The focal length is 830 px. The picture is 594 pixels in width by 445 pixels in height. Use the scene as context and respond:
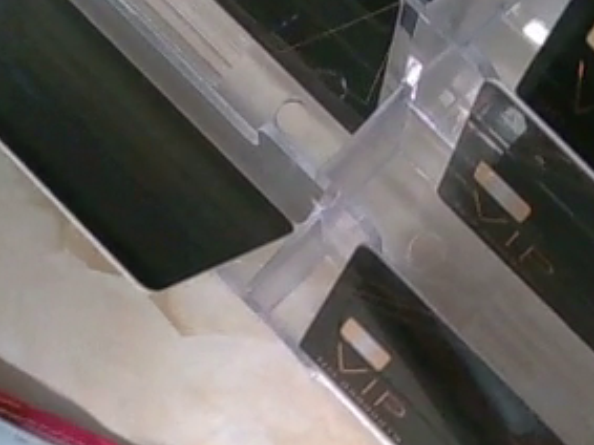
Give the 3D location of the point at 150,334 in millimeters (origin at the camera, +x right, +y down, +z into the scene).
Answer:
(-33, 26, 188)

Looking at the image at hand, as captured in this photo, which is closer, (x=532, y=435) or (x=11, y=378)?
(x=532, y=435)

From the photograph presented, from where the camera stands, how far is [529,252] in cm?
13.6

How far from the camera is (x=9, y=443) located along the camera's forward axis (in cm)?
18.7

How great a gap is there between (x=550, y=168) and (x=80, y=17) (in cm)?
12.4

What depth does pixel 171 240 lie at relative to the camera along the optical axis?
15.0 cm

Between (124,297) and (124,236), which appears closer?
(124,236)

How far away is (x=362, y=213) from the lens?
0.175 metres

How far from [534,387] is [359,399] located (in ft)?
0.121

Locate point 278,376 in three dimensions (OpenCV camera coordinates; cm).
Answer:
(-0.4, 3.4, 18.1)

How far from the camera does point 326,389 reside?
0.177 m

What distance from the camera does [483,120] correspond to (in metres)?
0.119

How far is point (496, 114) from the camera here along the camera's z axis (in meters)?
0.115

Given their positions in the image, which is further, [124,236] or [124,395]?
[124,395]

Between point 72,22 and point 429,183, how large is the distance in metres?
0.087

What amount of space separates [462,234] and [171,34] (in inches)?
3.13

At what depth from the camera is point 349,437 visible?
0.177 metres

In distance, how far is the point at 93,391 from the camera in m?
0.188

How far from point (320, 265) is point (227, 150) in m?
0.033

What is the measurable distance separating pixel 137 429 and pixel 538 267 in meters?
0.099

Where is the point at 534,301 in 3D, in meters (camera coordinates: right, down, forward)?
(0.049, 0.016, 0.168)
